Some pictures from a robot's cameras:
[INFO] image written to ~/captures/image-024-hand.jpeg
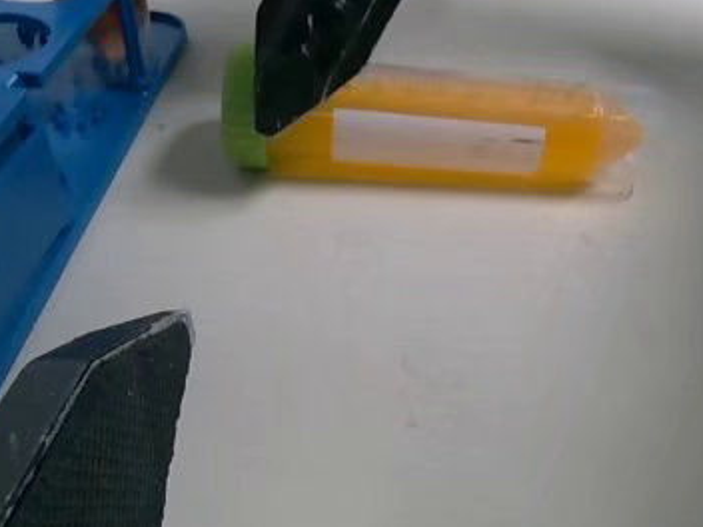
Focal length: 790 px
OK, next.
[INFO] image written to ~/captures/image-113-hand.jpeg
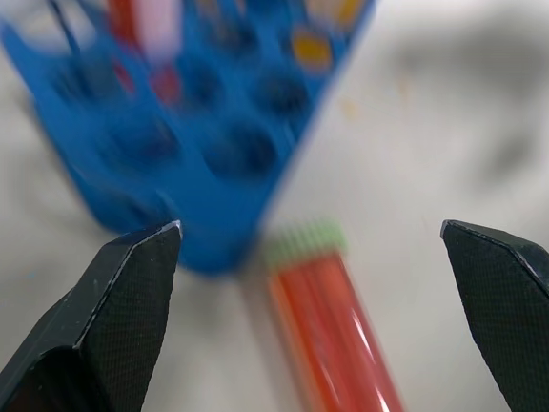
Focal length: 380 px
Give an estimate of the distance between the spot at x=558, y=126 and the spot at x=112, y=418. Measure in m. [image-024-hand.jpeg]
0.168
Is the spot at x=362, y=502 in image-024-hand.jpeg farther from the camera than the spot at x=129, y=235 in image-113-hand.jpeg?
Yes.
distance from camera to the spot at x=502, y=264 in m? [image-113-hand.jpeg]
0.076
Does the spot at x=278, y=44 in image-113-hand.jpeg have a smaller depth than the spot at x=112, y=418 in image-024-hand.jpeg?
No.
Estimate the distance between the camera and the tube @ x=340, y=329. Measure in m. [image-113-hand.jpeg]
0.157
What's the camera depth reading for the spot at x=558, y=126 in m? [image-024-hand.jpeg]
0.215
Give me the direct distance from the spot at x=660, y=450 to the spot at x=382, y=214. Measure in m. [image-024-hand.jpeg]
0.093
